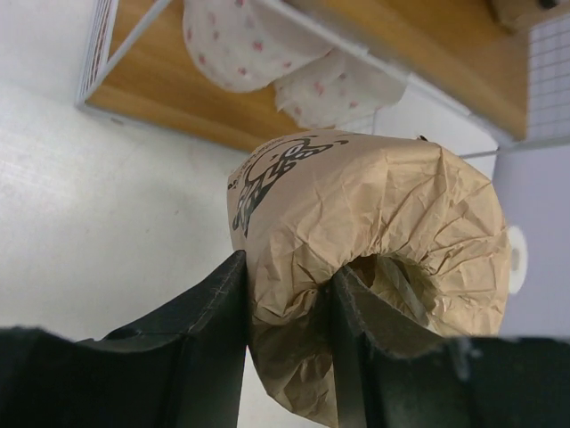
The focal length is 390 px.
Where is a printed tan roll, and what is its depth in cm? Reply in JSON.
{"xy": [367, 201], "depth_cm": 11.5}
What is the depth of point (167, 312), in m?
0.088
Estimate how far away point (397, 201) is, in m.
0.120
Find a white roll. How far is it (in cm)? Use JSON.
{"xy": [521, 263], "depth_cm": 65.3}
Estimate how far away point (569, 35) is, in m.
0.318
